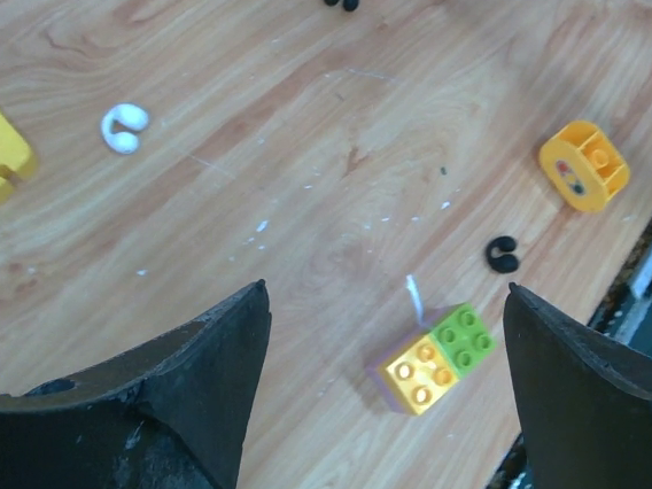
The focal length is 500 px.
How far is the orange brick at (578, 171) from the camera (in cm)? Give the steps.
Real span: about 5.1 cm
Edge pixels: (555, 190), (612, 145)
Span in the image = sqrt((612 - 555)^2 + (190 - 145)^2) = 73 px
Distance = focal length * real span / span in the image = 500 * 5.1 / 73 = 34.9 cm
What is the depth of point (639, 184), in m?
0.420
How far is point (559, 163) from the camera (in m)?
0.363
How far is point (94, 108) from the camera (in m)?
0.279
